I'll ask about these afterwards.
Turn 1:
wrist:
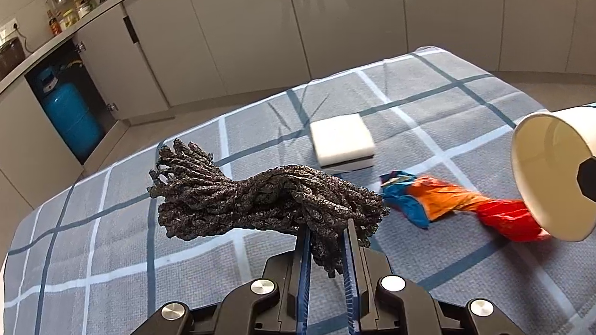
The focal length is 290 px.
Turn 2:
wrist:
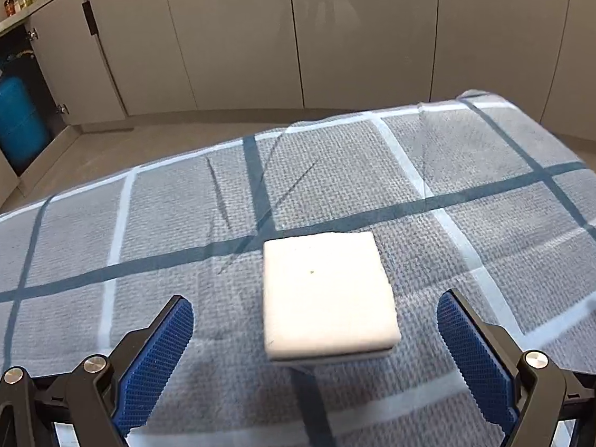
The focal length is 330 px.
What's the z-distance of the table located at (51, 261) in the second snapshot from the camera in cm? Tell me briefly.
About 18.8 centimetres from the camera.
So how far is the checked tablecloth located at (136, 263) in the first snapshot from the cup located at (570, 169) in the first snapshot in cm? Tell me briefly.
About 37.1 centimetres apart.
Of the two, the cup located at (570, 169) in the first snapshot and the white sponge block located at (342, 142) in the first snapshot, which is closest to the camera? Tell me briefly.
It's the cup.
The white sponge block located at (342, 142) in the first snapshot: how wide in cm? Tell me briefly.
Looks like 5.7 centimetres.
